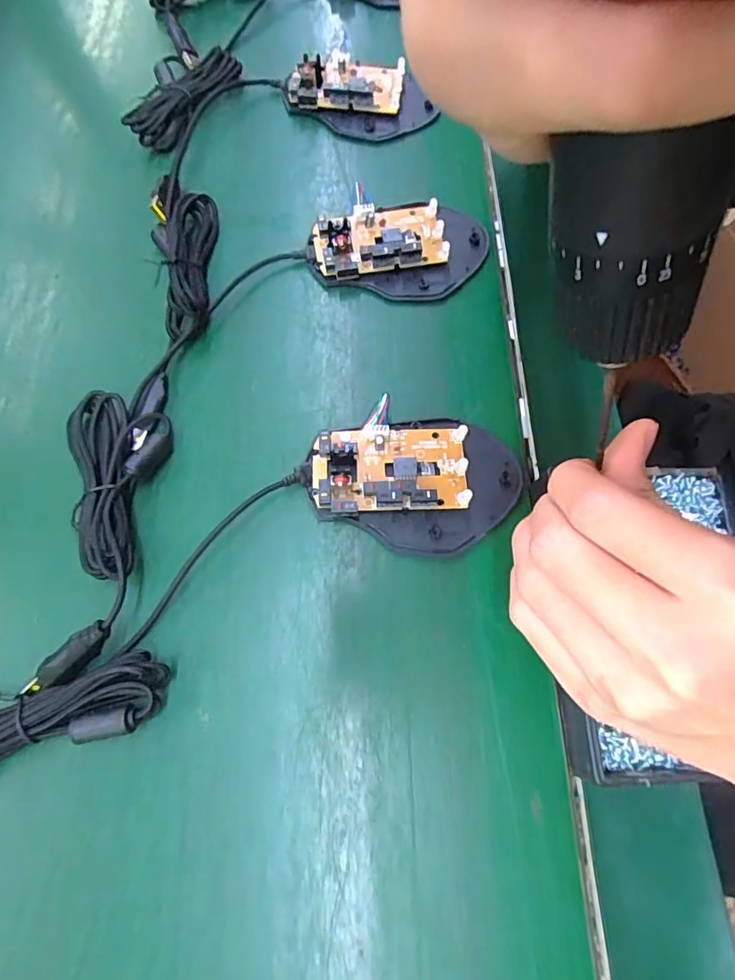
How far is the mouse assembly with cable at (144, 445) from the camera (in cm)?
28.5
